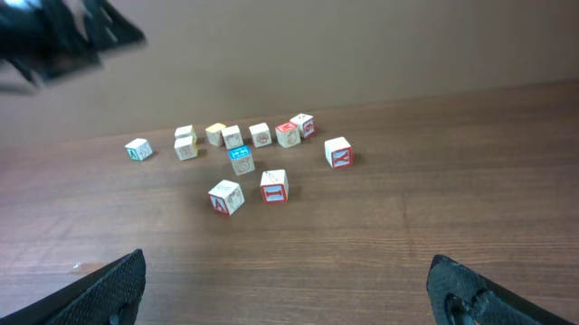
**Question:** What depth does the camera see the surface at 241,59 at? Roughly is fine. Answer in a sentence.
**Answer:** The depth is 56 cm.

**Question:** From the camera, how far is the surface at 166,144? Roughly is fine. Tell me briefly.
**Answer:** Somewhere near 58 cm.

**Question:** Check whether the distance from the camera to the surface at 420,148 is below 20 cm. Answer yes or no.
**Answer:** no

